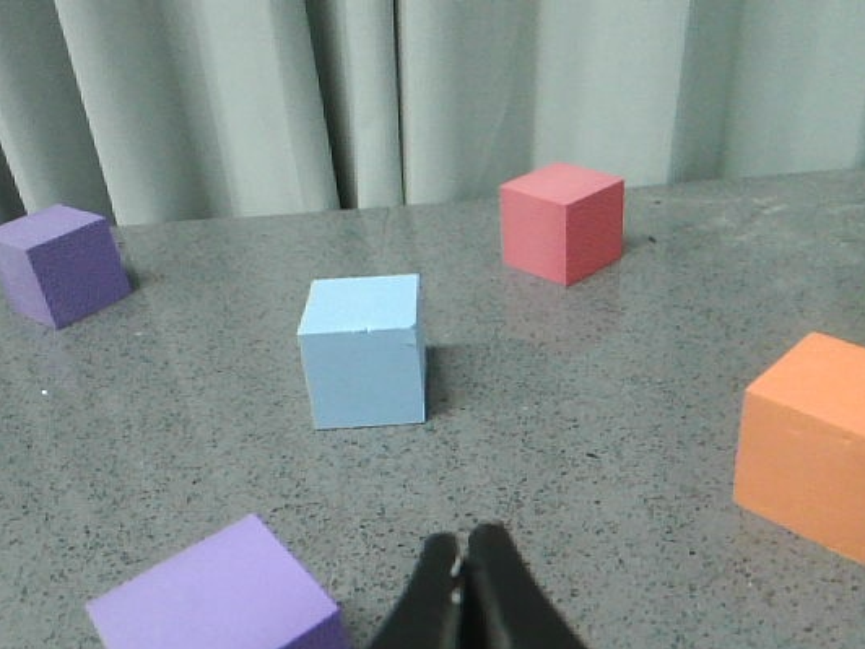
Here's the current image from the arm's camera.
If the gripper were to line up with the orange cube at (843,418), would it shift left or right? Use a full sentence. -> From the hand's current position, the orange cube at (843,418) is to the right.
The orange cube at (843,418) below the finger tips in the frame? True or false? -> False.
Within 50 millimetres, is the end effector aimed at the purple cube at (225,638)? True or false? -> False.
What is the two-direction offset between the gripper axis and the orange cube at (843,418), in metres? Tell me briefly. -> You'd move 0.142 metres right and 0.054 metres down.
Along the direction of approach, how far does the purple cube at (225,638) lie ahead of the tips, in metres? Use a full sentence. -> Looking down the gripper's axis, the fingertips are behind the purple cube at (225,638) by 0.103 metres.
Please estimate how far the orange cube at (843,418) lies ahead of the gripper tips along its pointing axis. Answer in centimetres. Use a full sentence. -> In the gripper's forward direction, the gap from the tips to the orange cube at (843,418) measures 18.5 centimetres.
